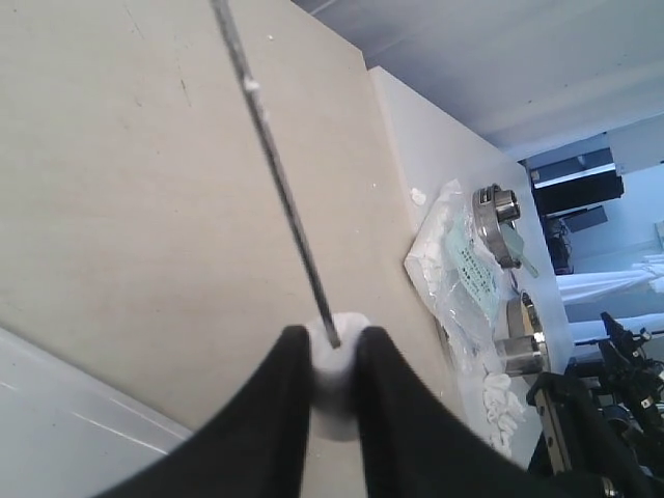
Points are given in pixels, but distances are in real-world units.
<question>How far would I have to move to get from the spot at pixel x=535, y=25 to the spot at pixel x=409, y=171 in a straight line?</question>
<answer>513 millimeters.</answer>
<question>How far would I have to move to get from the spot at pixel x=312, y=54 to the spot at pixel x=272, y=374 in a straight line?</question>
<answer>657 millimeters.</answer>
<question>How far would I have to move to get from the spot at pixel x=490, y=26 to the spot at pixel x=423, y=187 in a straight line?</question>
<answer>406 millimeters.</answer>
